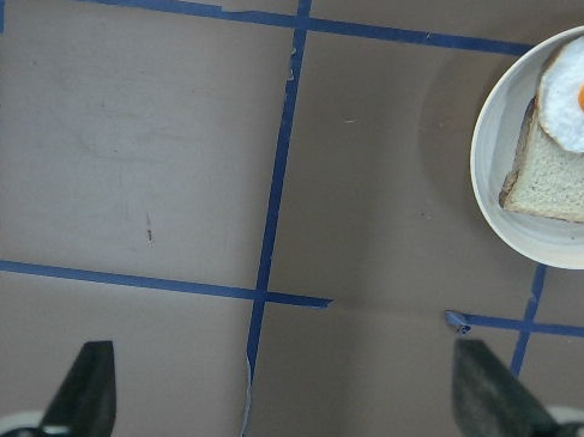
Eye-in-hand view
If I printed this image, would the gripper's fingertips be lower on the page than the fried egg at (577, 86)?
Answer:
Yes.
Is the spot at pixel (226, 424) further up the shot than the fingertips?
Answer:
No.
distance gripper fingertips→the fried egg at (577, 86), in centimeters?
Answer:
Roughly 37.3 cm.
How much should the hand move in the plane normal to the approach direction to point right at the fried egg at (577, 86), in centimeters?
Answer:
Right 24.3 cm, then up 8.0 cm.
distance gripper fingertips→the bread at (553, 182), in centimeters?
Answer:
Roughly 37.5 cm.
